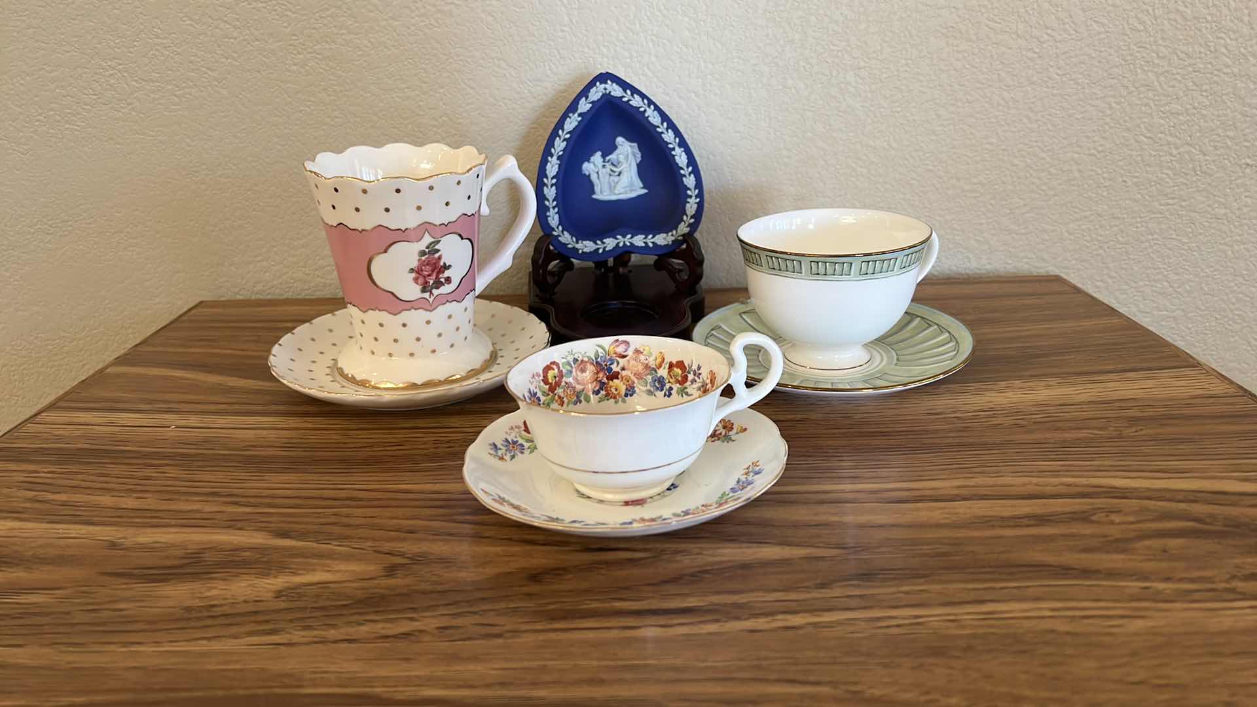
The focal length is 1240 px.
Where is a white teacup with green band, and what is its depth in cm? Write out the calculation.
Position in the image: (833, 279)
Opposite edges: (755, 302), (937, 249)
Size in the image = sqrt((937 - 755)**2 + (302 - 249)**2) = 190 px
Actual size ~ 9.5 cm
Distance from the camera = focal length * actual size / size in the image = 1240 * 9.5 / 190 = 62.0 cm
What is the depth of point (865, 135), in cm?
75.0
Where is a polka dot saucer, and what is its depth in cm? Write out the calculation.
Position in the image: (336, 331)
Opposite edges: (270, 371), (547, 344)
Size in the image = sqrt((547 - 270)**2 + (371 - 344)**2) = 278 px
Actual size ~ 14.8 cm
Distance from the camera = focal length * actual size / size in the image = 1240 * 14.8 / 278 = 66.0 cm
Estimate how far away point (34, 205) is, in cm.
77.8
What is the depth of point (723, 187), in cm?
76.3
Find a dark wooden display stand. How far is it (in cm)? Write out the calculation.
Position in the image: (617, 293)
Opposite edges: (529, 294), (702, 290)
Size in the image = sqrt((702 - 529)**2 + (294 - 290)**2) = 173 px
Actual size ~ 9.9 cm
Distance from the camera = focal length * actual size / size in the image = 1240 * 9.9 / 173 = 71.0 cm
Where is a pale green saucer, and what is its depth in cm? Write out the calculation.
Position in the image: (888, 365)
Opposite edges: (694, 340), (971, 355)
Size in the image = sqrt((971 - 694)**2 + (355 - 340)**2) = 277 px
Actual size ~ 14.6 cm
Distance from the camera = focal length * actual size / size in the image = 1240 * 14.6 / 277 = 65.4 cm
